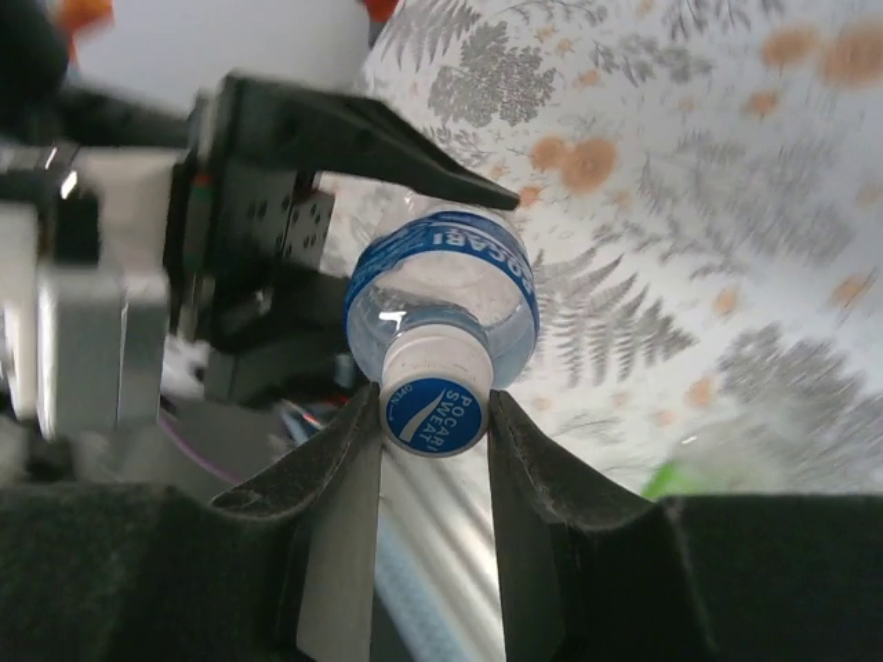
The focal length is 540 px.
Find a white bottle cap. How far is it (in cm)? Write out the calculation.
Pixel: (436, 379)
Endpoints: (382, 383), (489, 397)
Apparent size = √((489 - 382)² + (397 - 383)²) = 108 px
Actual size ≈ 2.7 cm
Distance = focal length · actual size / apparent size = 540 · 2.7 / 108 = 13.5 cm
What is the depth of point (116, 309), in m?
0.115
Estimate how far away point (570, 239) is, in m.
0.418
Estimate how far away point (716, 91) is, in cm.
36.7
